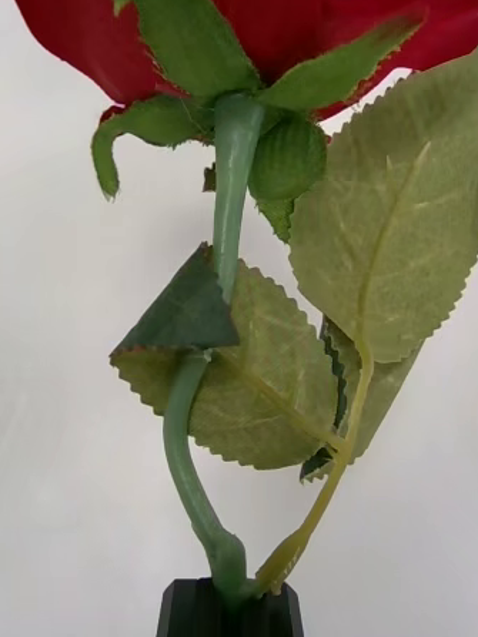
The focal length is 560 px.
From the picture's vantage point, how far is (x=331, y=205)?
109mm

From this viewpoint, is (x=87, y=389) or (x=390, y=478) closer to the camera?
(x=87, y=389)

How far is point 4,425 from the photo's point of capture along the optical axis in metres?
0.189

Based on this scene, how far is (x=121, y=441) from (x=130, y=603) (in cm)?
5.6

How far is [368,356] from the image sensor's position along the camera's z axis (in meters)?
0.117

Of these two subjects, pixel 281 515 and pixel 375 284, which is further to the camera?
pixel 281 515

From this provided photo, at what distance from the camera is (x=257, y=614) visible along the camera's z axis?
93mm

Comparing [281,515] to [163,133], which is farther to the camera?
[281,515]

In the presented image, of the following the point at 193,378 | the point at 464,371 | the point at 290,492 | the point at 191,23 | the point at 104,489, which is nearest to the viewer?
the point at 191,23

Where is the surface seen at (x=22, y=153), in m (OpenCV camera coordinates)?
(-0.083, -0.063, 0.211)

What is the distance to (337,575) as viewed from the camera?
0.747 feet

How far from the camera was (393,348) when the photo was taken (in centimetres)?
11.8

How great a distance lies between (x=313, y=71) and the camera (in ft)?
0.286

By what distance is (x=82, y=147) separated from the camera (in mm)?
221

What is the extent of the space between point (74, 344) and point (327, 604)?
14.4 cm

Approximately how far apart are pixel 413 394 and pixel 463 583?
8.8 centimetres

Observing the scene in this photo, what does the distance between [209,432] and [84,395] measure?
10.3 cm

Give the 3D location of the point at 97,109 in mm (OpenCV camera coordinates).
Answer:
(-58, -86, 228)

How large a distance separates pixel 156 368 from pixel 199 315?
0.013 meters

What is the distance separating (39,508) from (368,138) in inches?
6.24

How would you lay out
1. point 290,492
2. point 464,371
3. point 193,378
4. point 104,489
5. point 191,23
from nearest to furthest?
point 191,23 < point 193,378 < point 104,489 < point 290,492 < point 464,371

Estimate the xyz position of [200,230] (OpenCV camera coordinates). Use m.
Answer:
(-0.016, -0.037, 0.235)

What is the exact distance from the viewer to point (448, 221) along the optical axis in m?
0.111
